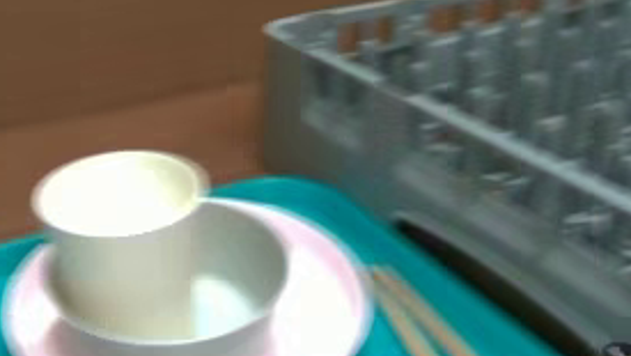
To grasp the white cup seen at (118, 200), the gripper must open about 6 cm.
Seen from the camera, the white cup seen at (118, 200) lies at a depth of 35 cm.
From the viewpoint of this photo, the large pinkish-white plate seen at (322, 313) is 39 cm away.
